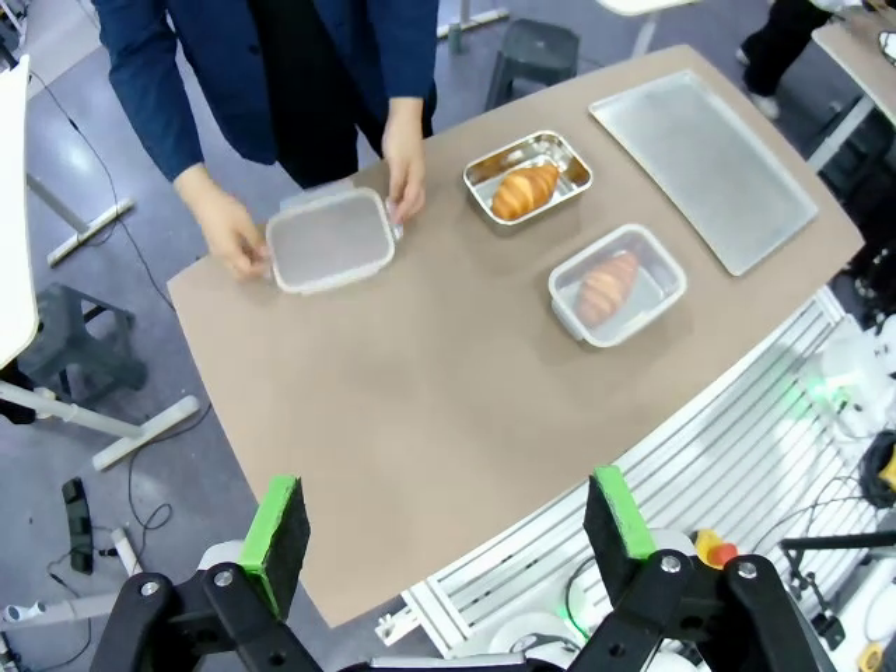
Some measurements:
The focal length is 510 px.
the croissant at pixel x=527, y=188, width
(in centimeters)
6.6
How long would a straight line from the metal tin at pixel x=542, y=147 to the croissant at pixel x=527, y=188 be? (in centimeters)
11.1
